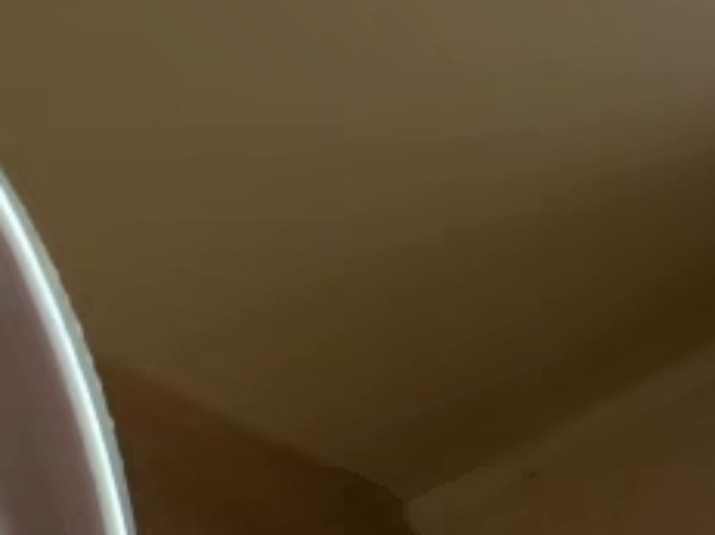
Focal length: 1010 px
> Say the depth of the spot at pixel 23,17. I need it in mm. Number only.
462
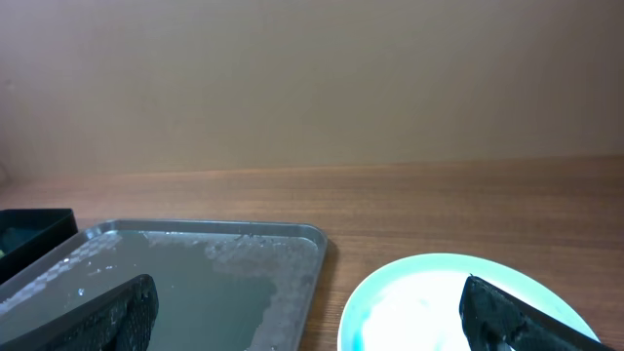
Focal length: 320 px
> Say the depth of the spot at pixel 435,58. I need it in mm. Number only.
508
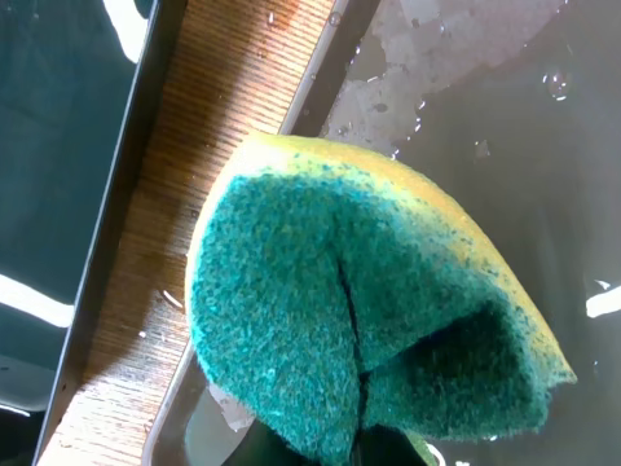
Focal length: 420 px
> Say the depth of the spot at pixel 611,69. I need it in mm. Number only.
147
